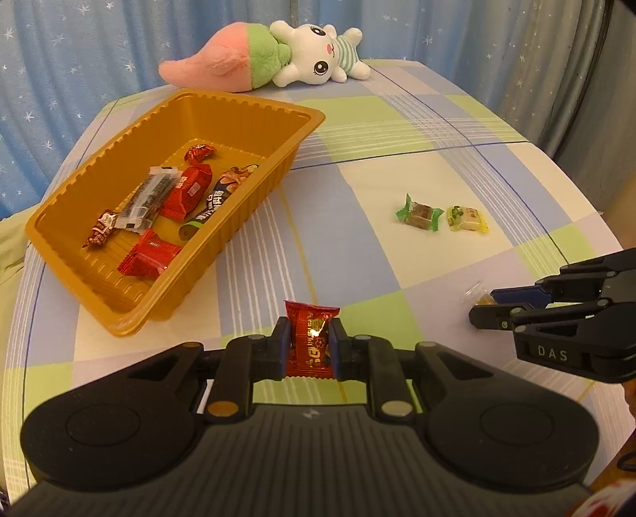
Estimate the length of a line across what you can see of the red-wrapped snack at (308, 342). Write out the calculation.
Actual size: about 3.8 cm
Edge pixels: (305, 377), (312, 304)
Size in the image = sqrt((312 - 305)^2 + (377 - 304)^2) = 73 px
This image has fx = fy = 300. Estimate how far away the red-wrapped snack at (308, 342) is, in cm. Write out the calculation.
Depth = focal length * actual size / size in the image = 300 * 3.8 / 73 = 15.6 cm
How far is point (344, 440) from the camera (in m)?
0.05
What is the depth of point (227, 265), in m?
0.25
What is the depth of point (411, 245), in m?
0.26
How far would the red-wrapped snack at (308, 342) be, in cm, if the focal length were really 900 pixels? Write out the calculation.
Depth = focal length * actual size / size in the image = 900 * 3.8 / 73 = 46.8 cm
